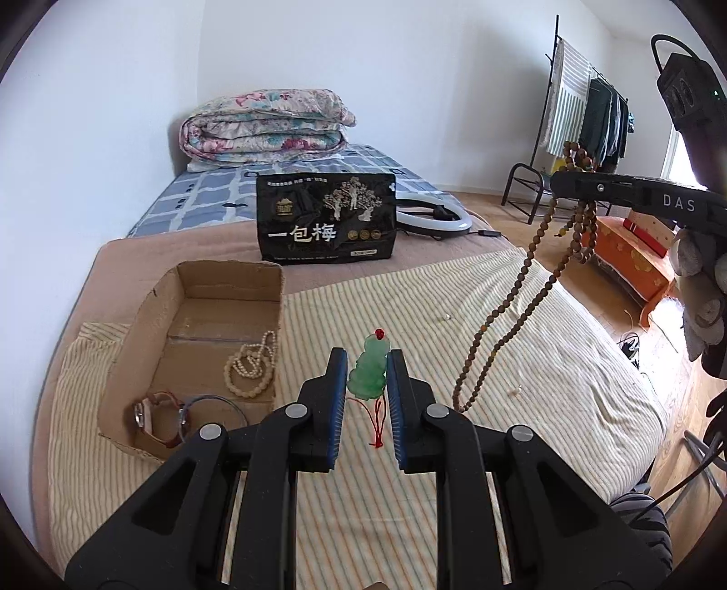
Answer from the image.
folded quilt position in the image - <263, 124>
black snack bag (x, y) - <325, 224>
